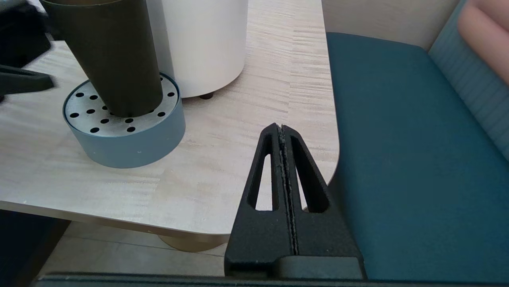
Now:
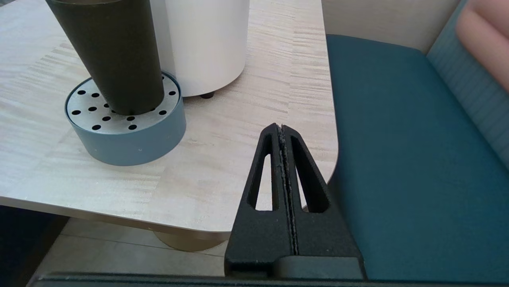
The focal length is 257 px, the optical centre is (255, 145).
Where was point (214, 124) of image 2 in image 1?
[214, 125]
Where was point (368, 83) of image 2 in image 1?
[369, 81]
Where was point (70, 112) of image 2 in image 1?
[69, 115]
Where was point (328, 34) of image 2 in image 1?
[329, 32]
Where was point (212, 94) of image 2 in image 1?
[211, 94]
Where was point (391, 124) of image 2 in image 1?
[393, 123]
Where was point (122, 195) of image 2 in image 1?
[121, 198]
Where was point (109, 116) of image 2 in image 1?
[108, 118]
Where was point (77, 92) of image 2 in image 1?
[75, 95]
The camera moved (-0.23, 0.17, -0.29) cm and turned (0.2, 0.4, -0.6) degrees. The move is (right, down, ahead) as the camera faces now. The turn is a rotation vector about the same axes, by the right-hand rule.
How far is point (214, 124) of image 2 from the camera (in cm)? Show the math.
In image 1: (214, 125)
Lens distortion: small
Corrected for the turn = (214, 125) rotated by (-0.2, -0.4, 0.6) degrees = (212, 125)
Disparity in x = 212 - 214 = -2 px, too small to triangulate
Depth ≈ 34.3 cm
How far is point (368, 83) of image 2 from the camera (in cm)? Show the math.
In image 1: (369, 81)
Lens distortion: small
Corrected for the turn = (369, 81) rotated by (-0.2, -0.4, 0.6) degrees = (367, 83)
Disparity in x = 367 - 368 = -1 px, too small to triangulate
Depth ≈ 97.8 cm
